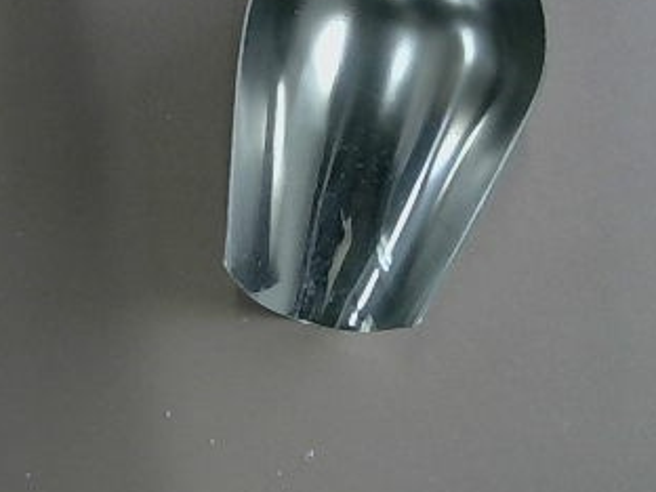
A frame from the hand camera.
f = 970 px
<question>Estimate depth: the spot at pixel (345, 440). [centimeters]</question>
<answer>Roughly 35.2 cm.</answer>
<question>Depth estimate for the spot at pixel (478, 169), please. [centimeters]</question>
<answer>Roughly 33.1 cm.</answer>
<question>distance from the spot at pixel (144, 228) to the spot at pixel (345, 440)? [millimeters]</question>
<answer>Roughly 106 mm.</answer>
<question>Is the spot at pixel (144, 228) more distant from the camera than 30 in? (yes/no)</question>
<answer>No.</answer>
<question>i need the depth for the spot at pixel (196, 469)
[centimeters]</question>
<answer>Roughly 35.0 cm.</answer>
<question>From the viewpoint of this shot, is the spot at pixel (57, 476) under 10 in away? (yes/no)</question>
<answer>No.</answer>
